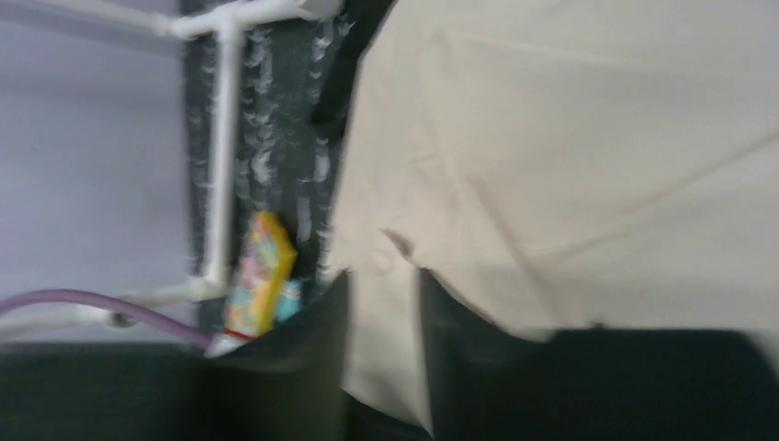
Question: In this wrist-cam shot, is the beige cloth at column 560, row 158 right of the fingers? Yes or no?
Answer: Yes

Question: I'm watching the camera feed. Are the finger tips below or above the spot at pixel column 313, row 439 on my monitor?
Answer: Above

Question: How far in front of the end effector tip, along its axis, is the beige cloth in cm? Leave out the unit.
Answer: 7

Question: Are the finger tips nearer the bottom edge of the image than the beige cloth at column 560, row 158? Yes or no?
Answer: Yes

